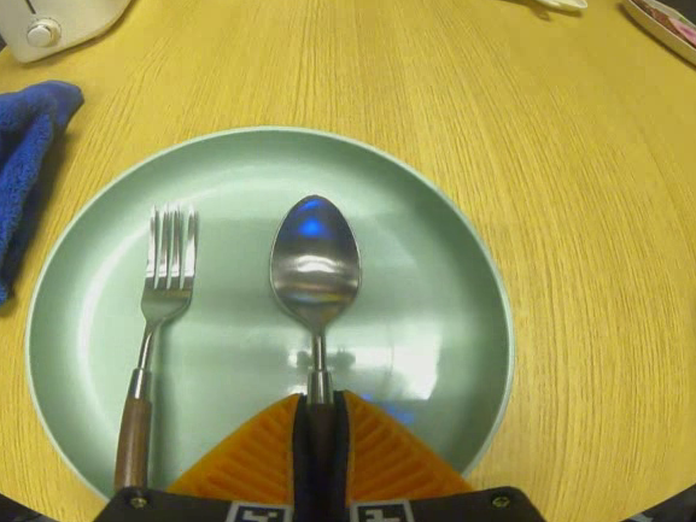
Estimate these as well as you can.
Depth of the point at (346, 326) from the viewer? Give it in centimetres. 16.5
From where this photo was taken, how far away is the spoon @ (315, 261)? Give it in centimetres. 16.1
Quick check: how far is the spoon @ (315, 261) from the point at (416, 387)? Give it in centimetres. 7.5
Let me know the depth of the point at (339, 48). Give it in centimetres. 24.6
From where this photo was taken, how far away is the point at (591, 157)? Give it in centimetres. 21.8
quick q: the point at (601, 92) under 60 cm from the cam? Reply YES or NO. YES
